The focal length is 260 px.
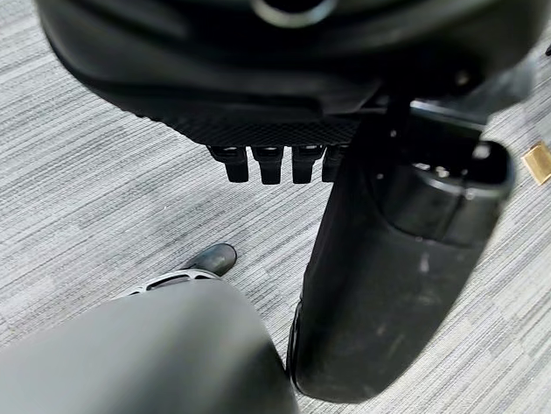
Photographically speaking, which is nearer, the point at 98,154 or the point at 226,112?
the point at 226,112

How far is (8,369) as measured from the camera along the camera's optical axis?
0.109 m

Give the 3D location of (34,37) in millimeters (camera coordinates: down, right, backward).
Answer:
(-380, -540, -619)

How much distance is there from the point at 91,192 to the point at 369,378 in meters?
0.668

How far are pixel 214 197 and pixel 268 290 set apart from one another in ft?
0.807

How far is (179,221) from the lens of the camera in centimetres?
59.9

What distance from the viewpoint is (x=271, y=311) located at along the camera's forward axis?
1.941 feet

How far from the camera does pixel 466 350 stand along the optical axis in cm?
65.3

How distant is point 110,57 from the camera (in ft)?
0.175

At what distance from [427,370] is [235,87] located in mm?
819

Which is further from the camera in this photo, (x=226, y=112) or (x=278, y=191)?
(x=278, y=191)

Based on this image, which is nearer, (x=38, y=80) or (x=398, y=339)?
(x=398, y=339)

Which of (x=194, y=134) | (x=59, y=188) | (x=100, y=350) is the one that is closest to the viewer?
(x=194, y=134)

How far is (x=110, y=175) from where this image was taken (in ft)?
1.955

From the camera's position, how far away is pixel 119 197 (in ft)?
1.940

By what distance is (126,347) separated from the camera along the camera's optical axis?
0.376 ft

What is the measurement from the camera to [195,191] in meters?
0.614

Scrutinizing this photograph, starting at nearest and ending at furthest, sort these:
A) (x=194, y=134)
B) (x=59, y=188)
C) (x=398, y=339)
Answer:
(x=398, y=339)
(x=194, y=134)
(x=59, y=188)

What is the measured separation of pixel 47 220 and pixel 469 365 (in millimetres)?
1052

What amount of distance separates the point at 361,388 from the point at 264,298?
0.545 m

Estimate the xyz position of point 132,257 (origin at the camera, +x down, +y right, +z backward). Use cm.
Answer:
(10.9, -30.4, -57.5)

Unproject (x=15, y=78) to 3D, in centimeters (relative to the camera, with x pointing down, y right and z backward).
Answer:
(-27.9, -56.6, -60.0)

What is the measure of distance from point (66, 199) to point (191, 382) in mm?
630
